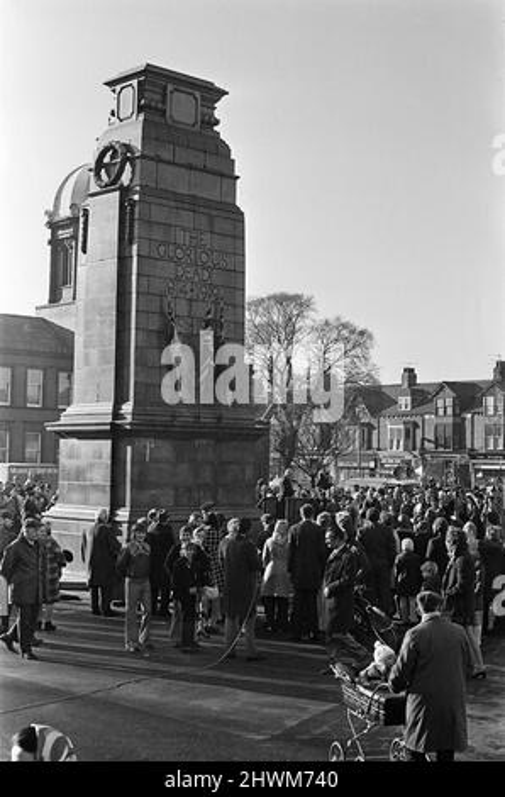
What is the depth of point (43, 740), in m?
5.387
